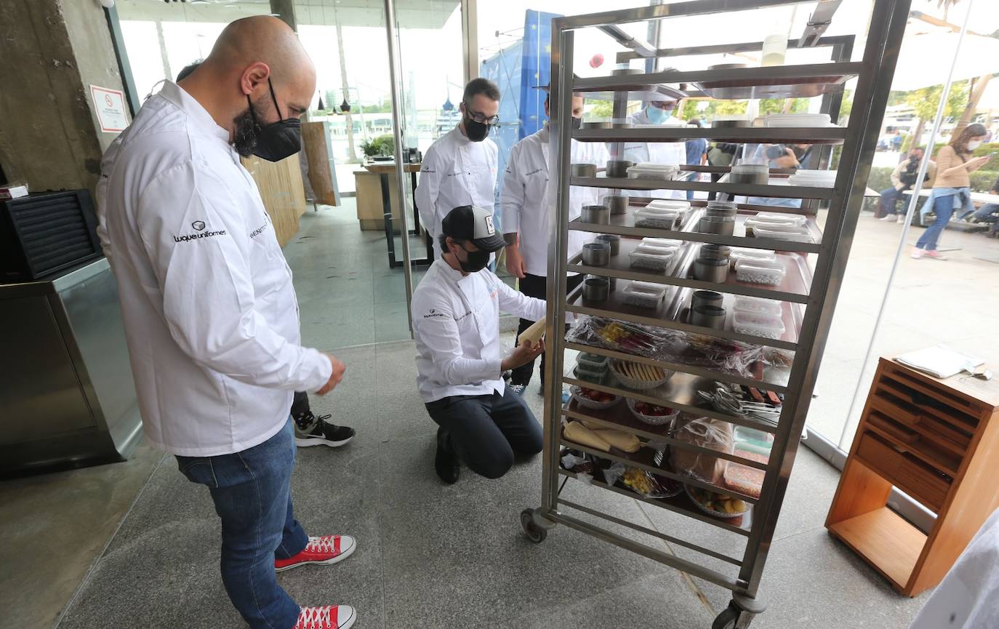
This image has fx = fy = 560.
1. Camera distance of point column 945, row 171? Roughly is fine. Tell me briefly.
1.6 m, roughly.
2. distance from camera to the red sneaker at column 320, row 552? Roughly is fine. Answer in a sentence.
I'd estimate 1.6 m.
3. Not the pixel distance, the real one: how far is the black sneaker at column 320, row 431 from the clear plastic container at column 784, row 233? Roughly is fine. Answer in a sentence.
I get 1.7 m.
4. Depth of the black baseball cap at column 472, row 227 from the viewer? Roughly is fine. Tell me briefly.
Roughly 1.6 m.
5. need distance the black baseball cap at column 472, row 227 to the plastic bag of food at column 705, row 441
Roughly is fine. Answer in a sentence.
It's about 0.8 m.
